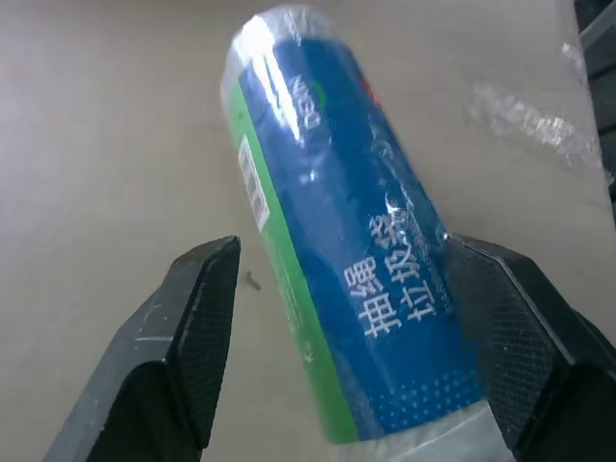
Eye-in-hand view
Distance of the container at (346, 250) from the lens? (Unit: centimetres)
approximately 10.1 centimetres
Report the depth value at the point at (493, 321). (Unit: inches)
approximately 3.0 inches
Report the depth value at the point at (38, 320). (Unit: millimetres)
approximately 114 millimetres
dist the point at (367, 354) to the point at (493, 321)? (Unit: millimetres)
approximately 31 millimetres
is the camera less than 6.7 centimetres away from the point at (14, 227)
no
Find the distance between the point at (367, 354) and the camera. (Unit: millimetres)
approximately 93 millimetres
